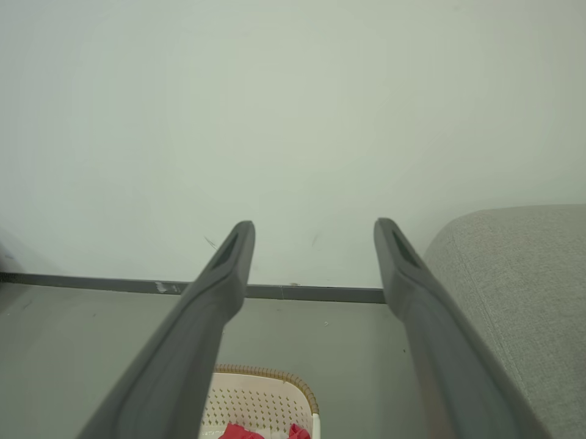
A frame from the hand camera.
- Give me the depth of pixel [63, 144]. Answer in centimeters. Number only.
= 66.6
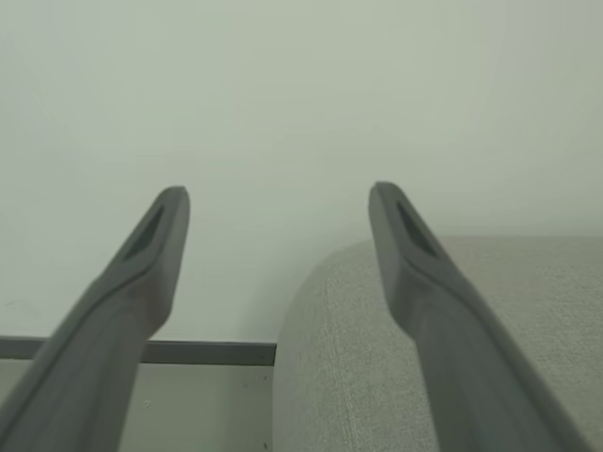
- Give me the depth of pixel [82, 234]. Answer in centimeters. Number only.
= 56.4
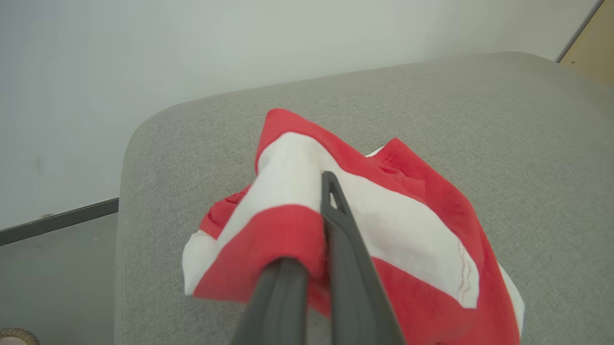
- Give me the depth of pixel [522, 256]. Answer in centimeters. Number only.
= 18.9
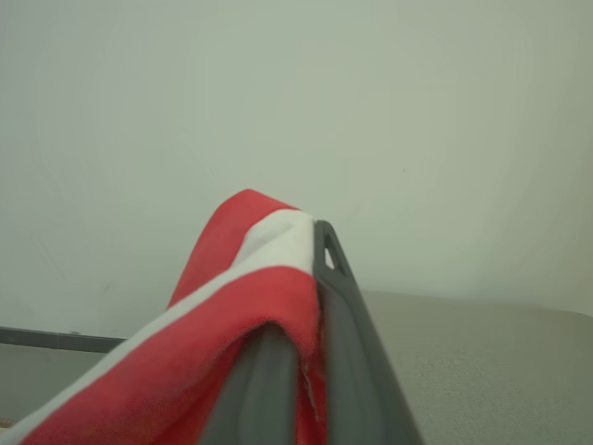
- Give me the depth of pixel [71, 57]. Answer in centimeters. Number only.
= 49.2
